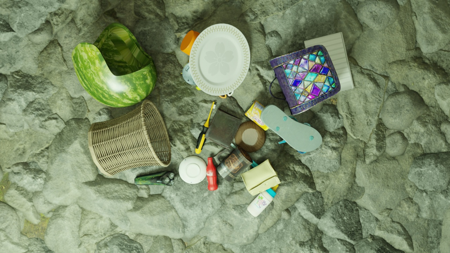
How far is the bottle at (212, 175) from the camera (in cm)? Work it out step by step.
Edge pixels: (210, 157), (213, 190)
Physical size across the view ≈ 12.4 cm
Size in the image = √((213 - 210)² + (190 - 157)²) = 33 px
Focal length ≈ 320 px
Depth = focal length · physical size / size in the image = 320 · 12.4 / 33 = 120.2 cm
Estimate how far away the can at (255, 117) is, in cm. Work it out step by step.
Edge pixels: (246, 111), (268, 128)
Physical size across the view ≈ 10.1 cm
Size in the image = √((268 - 246)² + (128 - 111)²) = 28 px
Depth = focal length · physical size / size in the image = 320 · 10.1 / 28 = 115.4 cm
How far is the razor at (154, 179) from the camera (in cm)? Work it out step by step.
Edge pixels: (134, 178), (173, 178)
Physical size across the view ≈ 14.0 cm
Size in the image = 173 - 134 = 39 px
Depth = focal length · physical size / size in the image = 320 · 14.0 / 39 = 114.9 cm
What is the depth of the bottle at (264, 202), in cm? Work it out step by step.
Edge pixels: (278, 185), (251, 214)
Physical size across the view ≈ 14.7 cm
Size in the image = √((278 - 251)² + (214 - 185)²) = 40 px
Depth = focal length · physical size / size in the image = 320 · 14.7 / 40 = 117.6 cm
